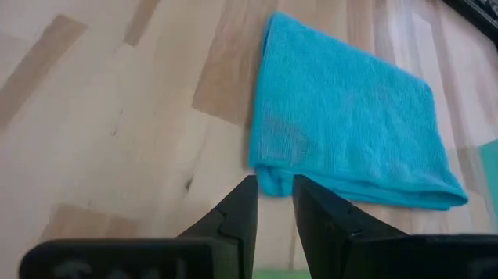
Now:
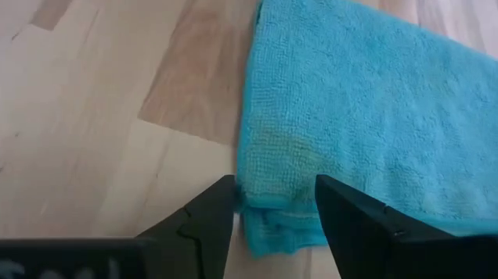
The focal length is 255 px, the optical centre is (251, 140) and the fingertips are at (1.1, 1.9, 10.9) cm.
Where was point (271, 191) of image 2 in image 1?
[274, 156]
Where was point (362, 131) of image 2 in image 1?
[332, 124]
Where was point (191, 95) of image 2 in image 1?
[223, 93]
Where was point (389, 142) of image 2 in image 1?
[350, 133]
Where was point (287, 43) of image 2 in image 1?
[285, 63]
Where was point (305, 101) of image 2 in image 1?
[297, 102]
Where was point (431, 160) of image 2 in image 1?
[378, 146]
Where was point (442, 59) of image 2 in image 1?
[388, 79]
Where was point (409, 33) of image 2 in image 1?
[365, 59]
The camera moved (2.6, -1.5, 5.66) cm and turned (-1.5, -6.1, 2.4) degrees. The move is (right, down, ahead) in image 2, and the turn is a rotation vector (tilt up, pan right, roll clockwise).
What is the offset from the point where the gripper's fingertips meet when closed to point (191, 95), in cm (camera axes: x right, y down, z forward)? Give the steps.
In image 1: (223, 93)
Lens distortion: small
Without the rotation = (223, 93) rotated by (1.5, 6.1, -2.4) degrees = (248, 87)
Shift in x = 248 - 191 = 57 px
Pixels from centre = 248 - 251 = -3 px
Depth = (focal length × move right - pixels from centre × move ahead) / shift = (255 × 2.6 - (-3) × 5.66) / 57 = (663 - (-16.98)) / 57 = 679.98 / 57 = 11.9 cm
Right of the camera = (x - centre x) × depth / focal length = (191 - 251) × 11.9 / 255 = -2.8 cm
Down from the camera = (y - centre y) × depth / focal length = (95 - 140) × 11.9 / 255 = -2.1 cm
Offset = (right, down, depth) - fingertips = (-2.8, -2.1, 11.9) - (1.1, 1.9, 10.9) = (-3.9, -4.0, 1.0) cm
If I closed now, would that point be between the fingertips? no
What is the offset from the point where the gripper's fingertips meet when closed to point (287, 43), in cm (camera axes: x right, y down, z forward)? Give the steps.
In image 1: (285, 63)
Lens distortion: small
Without the rotation = (285, 63) rotated by (1.5, 6.1, -2.4) degrees = (310, 52)
Shift in x = 310 - 287 = 23 px
Pixels from centre = 310 - 251 = 59 px
Depth = (focal length × move right - pixels from centre × move ahead) / shift = (255 × 2.6 - 59 × 5.66) / 23 = (663 - 333.94) / 23 = 329.06 / 23 = 14.3 cm
Right of the camera = (x - centre x) × depth / focal length = (287 - 251) × 14.3 / 255 = 2.0 cm
Down from the camera = (y - centre y) × depth / focal length = (43 - 140) × 14.3 / 255 = -5.4 cm
Offset = (right, down, depth) - fingertips = (2.0, -5.4, 14.3) - (1.1, 1.9, 10.9) = (0.9, -7.3, 3.4) cm
If I closed now, would that point be between the fingertips? no
